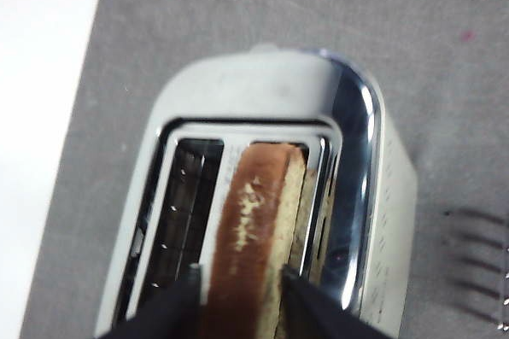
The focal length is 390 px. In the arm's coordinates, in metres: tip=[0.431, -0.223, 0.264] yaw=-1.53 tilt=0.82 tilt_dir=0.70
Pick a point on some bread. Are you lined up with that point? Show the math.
Bread: at (240, 314)
Spot straight below the gripper: (241, 277)
Error right in the picture ≈ 0.011 m
Error up in the picture ≈ -0.011 m
Picture right, in the arm's axes = (cos(yaw), sin(yaw)) = (cos(-1.53), sin(-1.53)) = (0.041, -0.999)
Picture up, in the arm's axes = (-sin(yaw), cos(yaw)) = (0.999, 0.041)
Move = error right * picture right + error up * picture up = 0.011 * (0.041, -0.999) + (-0.011) * (0.999, 0.041) = (-0.011, -0.011) m
Goal = tip + move = (0.431, -0.223) + (-0.011, -0.011) = (0.420, -0.234) m
Distance to move = sqrt((-0.011)^2 + (-0.011)^2) = 0.016 m
Lined up (within 0.02 m)? 0.016 < 0.02, so yes
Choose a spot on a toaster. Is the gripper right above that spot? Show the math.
Toaster: at (307, 98)
Spot straight below the gripper: (241, 277)
Error right in the picture ≈ 0.000 m
Error up in the picture ≈ 0.098 m
Picture right, in the arm's axes = (cos(yaw), sin(yaw)) = (cos(-1.53), sin(-1.53)) = (0.041, -0.999)
Picture up, in the arm's axes = (-sin(yaw), cos(yaw)) = (0.999, 0.041)
Move = error right * picture right + error up * picture up = 0.000 * (0.041, -0.999) + 0.098 * (0.999, 0.041) = (0.098, 0.004) m
Goal = tip + move = (0.431, -0.223) + (0.098, 0.004) = (0.529, -0.219) m
Distance to move = sqrt(0.098^2 + 0.004^2) = 0.098 m
Lined up (within 0.02 m)? 0.098 >= 0.02, so no
